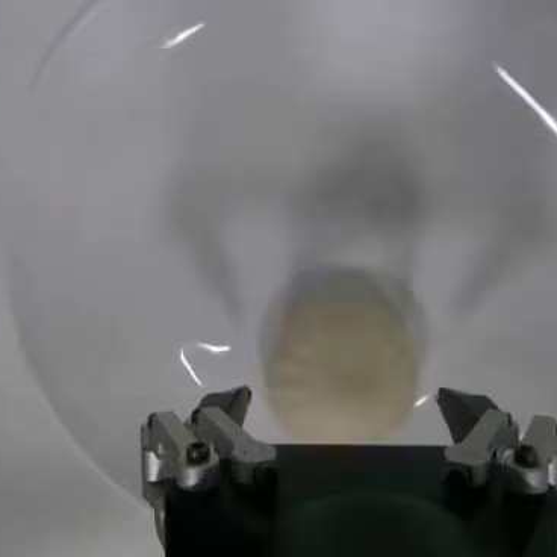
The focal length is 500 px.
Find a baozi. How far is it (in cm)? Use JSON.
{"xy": [342, 354], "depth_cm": 27.1}
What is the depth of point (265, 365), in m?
0.272
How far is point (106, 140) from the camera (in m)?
0.248
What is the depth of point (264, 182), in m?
0.263
